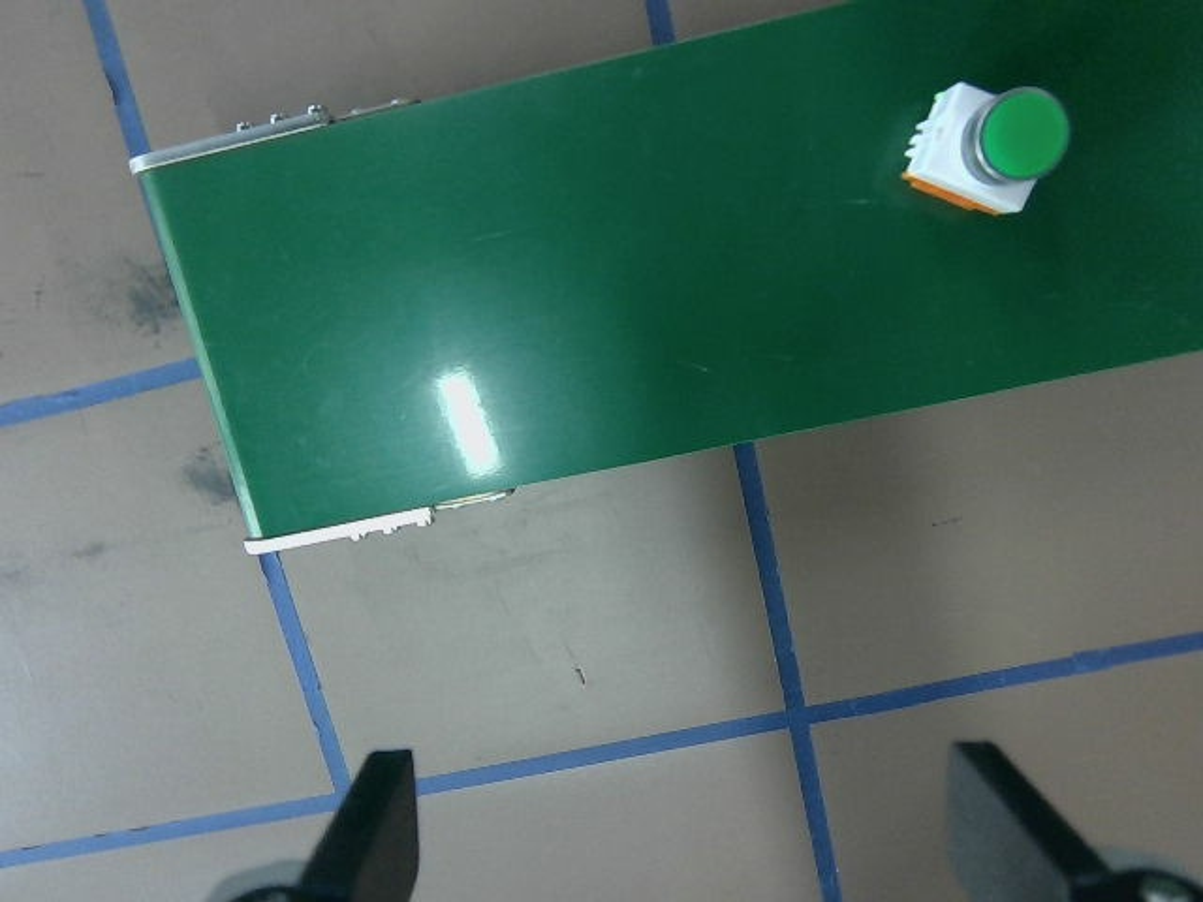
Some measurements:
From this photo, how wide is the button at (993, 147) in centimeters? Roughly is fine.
About 3 cm.
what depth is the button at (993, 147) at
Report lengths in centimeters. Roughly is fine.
About 29 cm.
